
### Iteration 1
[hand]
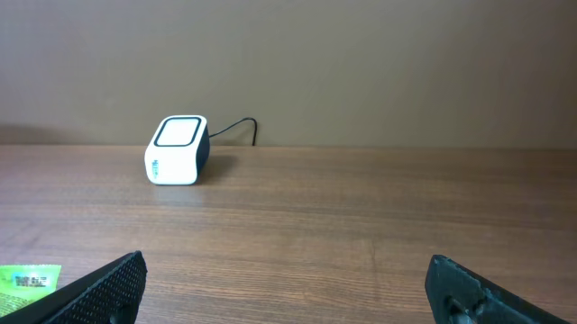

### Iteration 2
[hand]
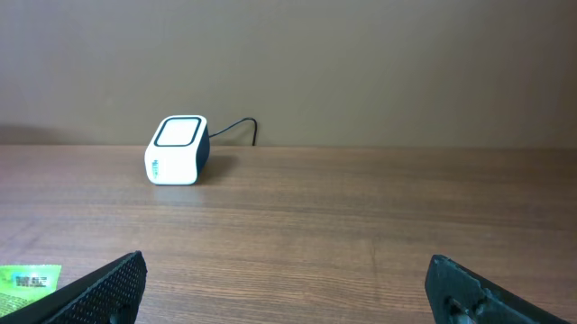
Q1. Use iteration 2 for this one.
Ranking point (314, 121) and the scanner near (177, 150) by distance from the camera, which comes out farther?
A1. point (314, 121)

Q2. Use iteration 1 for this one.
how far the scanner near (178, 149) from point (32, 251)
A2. 22.9cm

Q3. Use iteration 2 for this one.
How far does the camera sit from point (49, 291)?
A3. 29.1cm

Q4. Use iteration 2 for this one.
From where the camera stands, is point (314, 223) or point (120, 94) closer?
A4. point (314, 223)

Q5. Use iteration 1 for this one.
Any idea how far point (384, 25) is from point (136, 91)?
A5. 51.1cm

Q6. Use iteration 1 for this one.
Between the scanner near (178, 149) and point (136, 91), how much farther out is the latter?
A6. 13.2cm

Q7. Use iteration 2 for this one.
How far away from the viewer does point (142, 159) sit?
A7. 59.9cm

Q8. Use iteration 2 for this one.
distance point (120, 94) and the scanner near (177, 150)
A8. 25.8cm

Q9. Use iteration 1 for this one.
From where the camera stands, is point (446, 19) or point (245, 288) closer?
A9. point (245, 288)

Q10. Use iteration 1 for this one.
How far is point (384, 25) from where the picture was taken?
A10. 51.3cm

